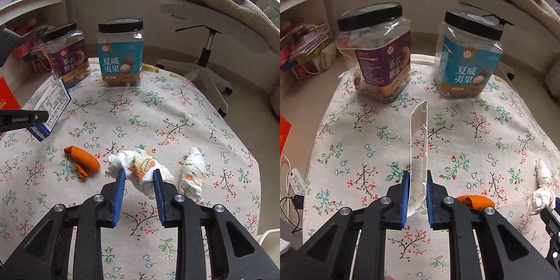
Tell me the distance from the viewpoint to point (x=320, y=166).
17.1 cm.
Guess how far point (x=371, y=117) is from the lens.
21.4 cm.
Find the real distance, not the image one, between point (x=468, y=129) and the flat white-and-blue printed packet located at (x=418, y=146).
8.9 cm.
